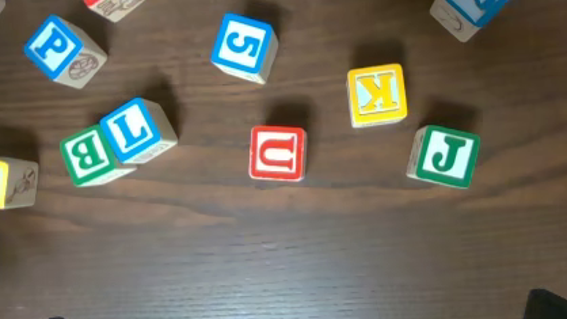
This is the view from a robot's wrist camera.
To tow the yellow cube seen at column 376, row 82 toward the nearer side edge of the picture, do you pull it right?
Yes

Which sits closer to the frame's left border: the red-faced block seen at column 277, row 163 or the yellow cube seen at column 376, row 82?
The red-faced block

